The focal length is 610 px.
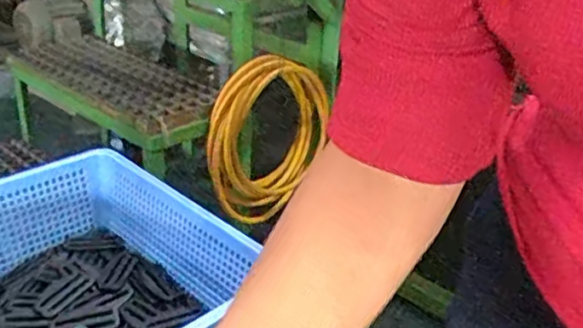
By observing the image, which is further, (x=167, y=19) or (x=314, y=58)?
(x=167, y=19)

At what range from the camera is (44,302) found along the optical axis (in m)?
0.574

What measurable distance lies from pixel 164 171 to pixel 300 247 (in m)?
1.010

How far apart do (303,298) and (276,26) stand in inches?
47.55

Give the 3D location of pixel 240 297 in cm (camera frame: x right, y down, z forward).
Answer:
(-2.8, 7.5, 34.1)

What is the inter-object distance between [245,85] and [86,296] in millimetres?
865

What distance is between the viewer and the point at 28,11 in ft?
7.644

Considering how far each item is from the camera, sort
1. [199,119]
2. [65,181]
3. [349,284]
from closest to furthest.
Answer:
[349,284] < [65,181] < [199,119]

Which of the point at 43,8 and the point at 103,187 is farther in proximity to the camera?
the point at 43,8

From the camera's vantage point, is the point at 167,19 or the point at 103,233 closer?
the point at 103,233

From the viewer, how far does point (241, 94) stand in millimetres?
1389

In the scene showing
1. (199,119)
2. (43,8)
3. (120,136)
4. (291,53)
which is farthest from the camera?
(43,8)

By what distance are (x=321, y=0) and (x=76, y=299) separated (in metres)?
1.133

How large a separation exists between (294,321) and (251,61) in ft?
3.679

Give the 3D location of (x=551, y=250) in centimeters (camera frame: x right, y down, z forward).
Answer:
(16.6, 5.6, 38.9)

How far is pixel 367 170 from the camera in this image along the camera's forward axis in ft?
1.127

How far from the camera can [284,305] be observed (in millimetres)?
332

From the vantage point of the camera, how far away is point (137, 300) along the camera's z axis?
0.593 metres

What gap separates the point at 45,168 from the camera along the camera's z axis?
0.646m

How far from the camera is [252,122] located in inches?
60.78

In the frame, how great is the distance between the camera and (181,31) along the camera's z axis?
2.176 metres

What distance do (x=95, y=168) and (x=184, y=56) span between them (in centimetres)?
156.8

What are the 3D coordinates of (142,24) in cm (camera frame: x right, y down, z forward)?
(-58.7, -55.1, 240.1)
